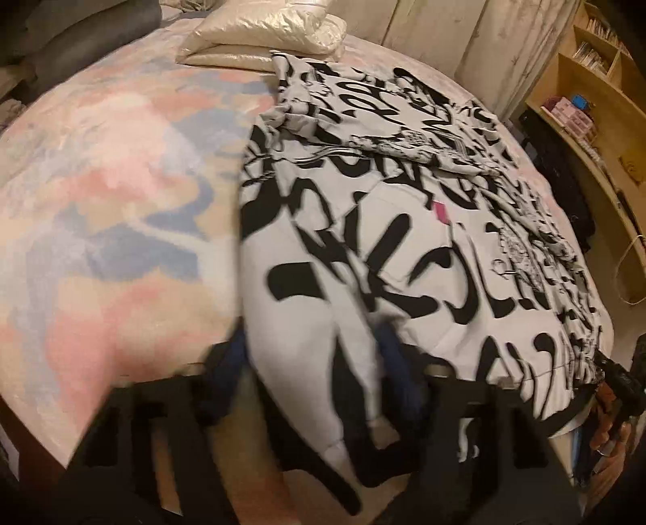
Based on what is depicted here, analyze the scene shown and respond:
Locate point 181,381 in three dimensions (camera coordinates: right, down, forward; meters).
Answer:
(-0.047, 0.043, 0.069)

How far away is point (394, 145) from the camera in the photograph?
264 millimetres

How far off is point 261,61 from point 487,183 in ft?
1.50

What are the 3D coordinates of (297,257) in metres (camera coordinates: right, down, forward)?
(-0.010, 0.000, 0.120)

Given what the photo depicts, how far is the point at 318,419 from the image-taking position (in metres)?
0.09

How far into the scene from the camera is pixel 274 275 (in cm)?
11.2

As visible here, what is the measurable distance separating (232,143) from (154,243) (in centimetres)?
13.0

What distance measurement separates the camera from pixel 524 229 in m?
0.33

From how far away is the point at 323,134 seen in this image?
238mm

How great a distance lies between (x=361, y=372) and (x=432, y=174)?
265 millimetres

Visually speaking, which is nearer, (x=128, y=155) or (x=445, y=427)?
(x=445, y=427)

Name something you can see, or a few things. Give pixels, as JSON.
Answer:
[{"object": "cream puffy garment", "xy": [266, 32]}]

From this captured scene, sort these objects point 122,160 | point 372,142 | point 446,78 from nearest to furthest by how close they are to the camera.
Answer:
point 122,160 → point 372,142 → point 446,78

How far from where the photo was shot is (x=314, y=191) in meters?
0.20

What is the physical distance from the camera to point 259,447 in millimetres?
93

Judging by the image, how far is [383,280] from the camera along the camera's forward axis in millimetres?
165

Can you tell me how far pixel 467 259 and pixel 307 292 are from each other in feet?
0.58

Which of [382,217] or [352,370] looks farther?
[382,217]
